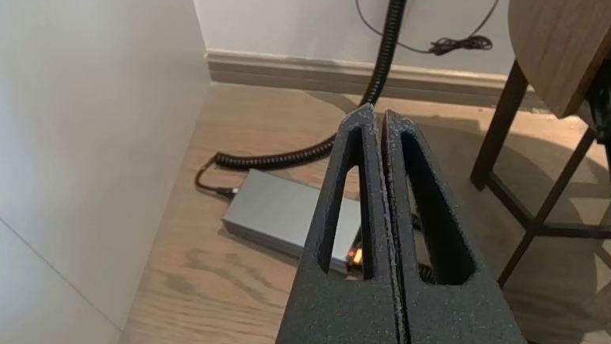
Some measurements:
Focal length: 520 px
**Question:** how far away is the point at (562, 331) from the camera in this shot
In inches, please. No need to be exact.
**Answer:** 29 inches.

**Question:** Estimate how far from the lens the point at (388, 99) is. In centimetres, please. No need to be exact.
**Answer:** 99 centimetres.

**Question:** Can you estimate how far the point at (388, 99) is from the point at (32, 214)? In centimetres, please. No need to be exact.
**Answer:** 66 centimetres.

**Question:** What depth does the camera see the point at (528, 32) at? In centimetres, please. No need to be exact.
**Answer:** 42 centimetres.

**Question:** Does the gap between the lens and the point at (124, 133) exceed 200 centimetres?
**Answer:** Nope.

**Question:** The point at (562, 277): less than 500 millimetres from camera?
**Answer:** Nope.

